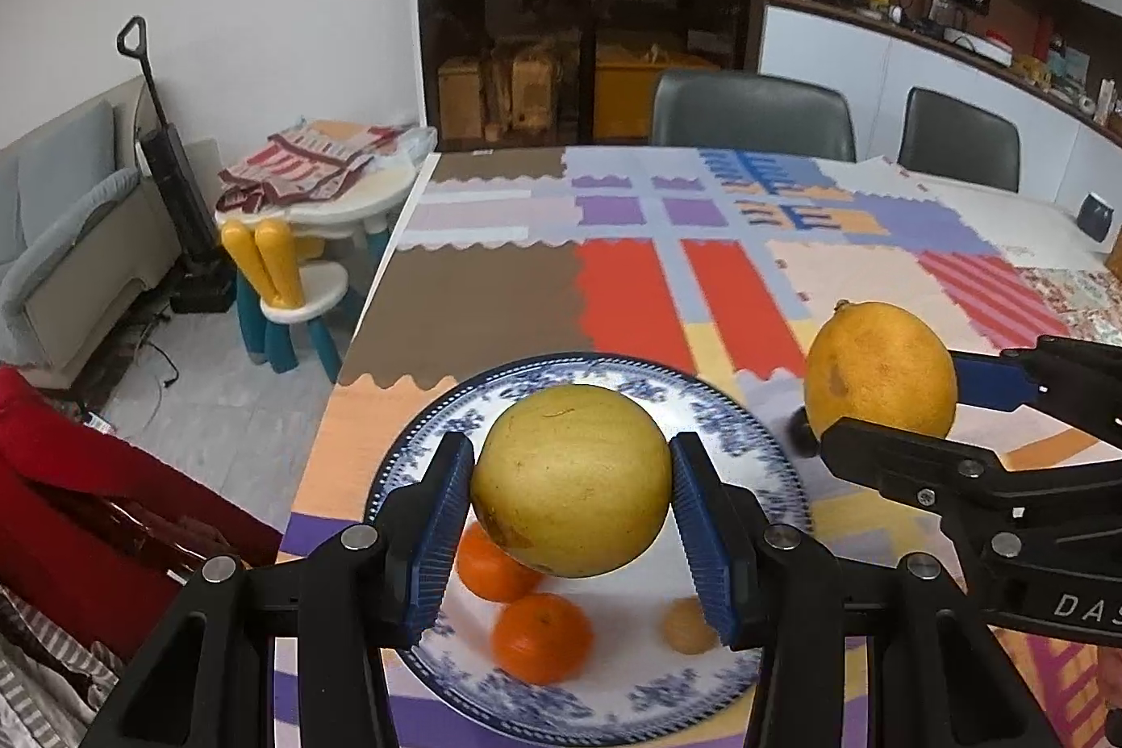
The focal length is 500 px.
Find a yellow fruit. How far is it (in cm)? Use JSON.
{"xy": [573, 469], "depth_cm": 9.7}
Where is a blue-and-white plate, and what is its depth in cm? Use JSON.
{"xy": [636, 691], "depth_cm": 15.9}
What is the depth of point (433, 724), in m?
0.15
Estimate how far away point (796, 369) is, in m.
0.32
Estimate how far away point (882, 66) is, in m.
1.03
